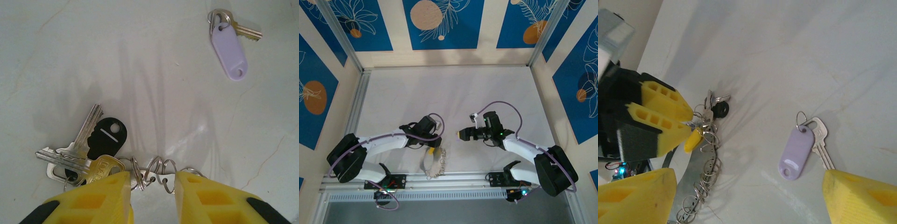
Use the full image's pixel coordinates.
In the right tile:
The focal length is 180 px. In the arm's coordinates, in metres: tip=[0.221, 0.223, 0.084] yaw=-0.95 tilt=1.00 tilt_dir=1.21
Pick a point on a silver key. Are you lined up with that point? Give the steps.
Silver key: pixel (821, 142)
Spot straight below the gripper: (809, 174)
Error right in the image ~ 0.013 m
Error up in the image ~ 0.025 m
Image right, in the arm's axes = (cos(yaw), sin(yaw)) = (cos(-0.95), sin(-0.95)) = (0.582, -0.813)
Image up, in the arm's axes = (-sin(yaw), cos(yaw)) = (0.813, 0.582)
Move = error right * image right + error up * image up = 0.013 * (0.582, -0.813) + 0.025 * (0.813, 0.582) = (0.028, 0.004) m
Target = tip + move = (0.221, 0.223) + (0.028, 0.004) = (0.249, 0.227) m
Length of the move = sqrt(0.028**2 + 0.004**2) = 0.028 m
Lined up (within 0.02 m)? 0.028 >= 0.02, so no
